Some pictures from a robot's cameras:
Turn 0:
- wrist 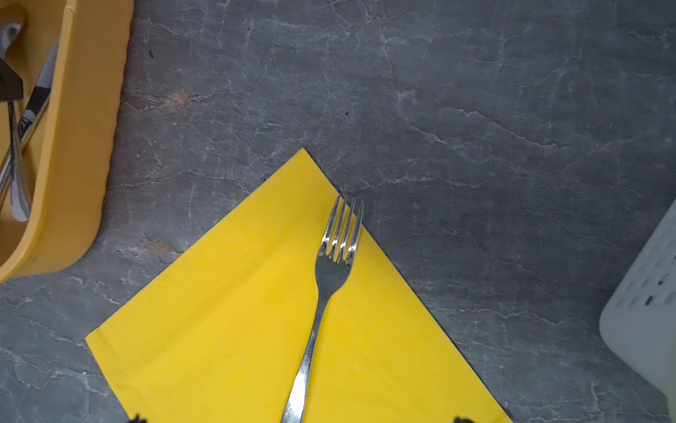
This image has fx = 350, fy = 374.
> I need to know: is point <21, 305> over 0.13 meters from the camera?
yes
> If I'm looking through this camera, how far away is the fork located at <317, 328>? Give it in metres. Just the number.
0.218
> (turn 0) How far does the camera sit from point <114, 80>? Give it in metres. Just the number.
0.232
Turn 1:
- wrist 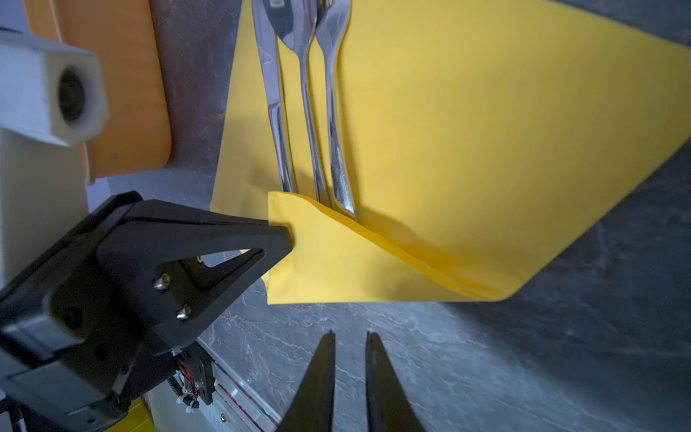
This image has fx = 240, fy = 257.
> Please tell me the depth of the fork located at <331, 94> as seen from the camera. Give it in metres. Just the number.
0.120
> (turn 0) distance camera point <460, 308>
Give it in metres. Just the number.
0.221
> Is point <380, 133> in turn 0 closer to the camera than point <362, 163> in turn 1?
no
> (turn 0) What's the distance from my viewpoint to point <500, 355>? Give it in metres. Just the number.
0.217
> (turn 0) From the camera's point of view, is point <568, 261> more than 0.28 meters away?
no
